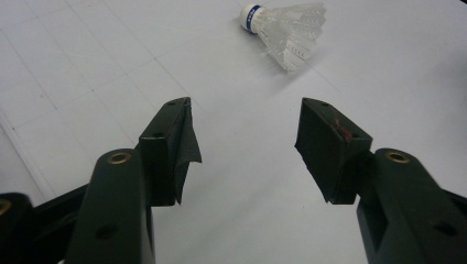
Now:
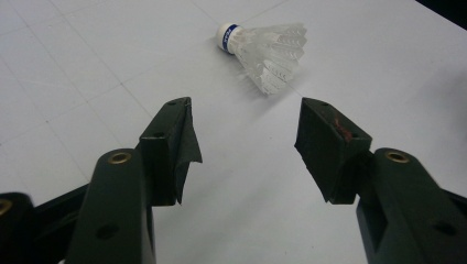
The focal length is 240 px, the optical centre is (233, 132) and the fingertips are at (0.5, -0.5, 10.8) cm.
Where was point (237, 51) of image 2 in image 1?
[260, 30]
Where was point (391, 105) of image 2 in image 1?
[403, 84]
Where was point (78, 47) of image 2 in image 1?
[115, 25]
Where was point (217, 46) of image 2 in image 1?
[241, 26]
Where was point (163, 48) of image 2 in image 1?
[191, 28]
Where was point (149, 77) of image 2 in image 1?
[179, 54]
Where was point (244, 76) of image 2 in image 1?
[266, 54]
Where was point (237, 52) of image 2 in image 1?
[259, 31]
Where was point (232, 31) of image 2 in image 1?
[256, 11]
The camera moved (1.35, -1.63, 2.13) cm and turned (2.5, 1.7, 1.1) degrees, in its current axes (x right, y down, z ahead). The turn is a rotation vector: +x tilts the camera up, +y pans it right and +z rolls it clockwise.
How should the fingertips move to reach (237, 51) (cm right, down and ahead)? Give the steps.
Same point in image 1: (260, 30)
Lens distortion: small
Corrected for the turn = (260, 30) rotated by (-2.5, -1.7, -1.1) degrees = (251, 42)
Shift in x = 251 - 237 = 14 px
Pixels from centre = 251 - 233 = 18 px
Depth = (focal length * move right - pixels from centre * move ahead) / shift = (240 * 1.35 - 18 * 2.13) / 14 = (324 - 38.34) / 14 = 285.66 / 14 = 20.4 cm
Right of the camera = (x - centre x) * depth / focal length = (237 - 233) * 20.4 / 240 = 0.3 cm
Down from the camera = (y - centre y) * depth / focal length = (51 - 132) * 20.4 / 240 = -6.9 cm
From the fingertips = (right, down, depth) - fingertips = (0.3, -6.9, 20.4) - (0.5, -0.5, 10.8) = (-0.2, -6.4, 9.6) cm
Between the fingers? no
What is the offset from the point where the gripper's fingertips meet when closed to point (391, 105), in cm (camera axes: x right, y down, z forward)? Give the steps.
Same point in image 1: (403, 84)
Lens distortion: small, but the point shifts too little to triangulate reliably
Depth ~ 23.7 cm
Right of the camera = (x - centre x) * depth / focal length = (391 - 233) * 23.7 / 240 = 15.6 cm
Down from the camera = (y - centre y) * depth / focal length = (105 - 132) * 23.7 / 240 = -2.7 cm
From the fingertips = (right, down, depth) - fingertips = (15.6, -2.7, 23.7) - (0.5, -0.5, 10.8) = (15.1, -2.2, 12.9) cm
Between the fingers? no
